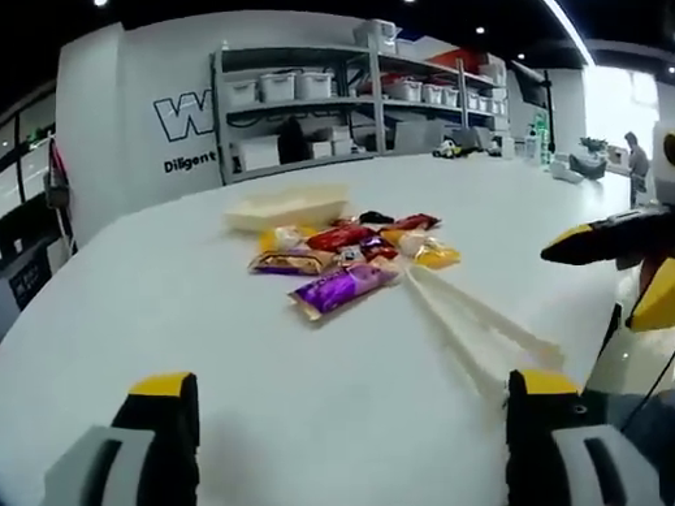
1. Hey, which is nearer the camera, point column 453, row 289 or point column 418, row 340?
Point column 418, row 340 is nearer.
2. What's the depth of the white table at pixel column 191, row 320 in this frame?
About 20.1 centimetres from the camera.
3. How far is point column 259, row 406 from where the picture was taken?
Approximately 12.4 centimetres.
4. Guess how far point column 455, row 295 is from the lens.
19.6 centimetres or so.
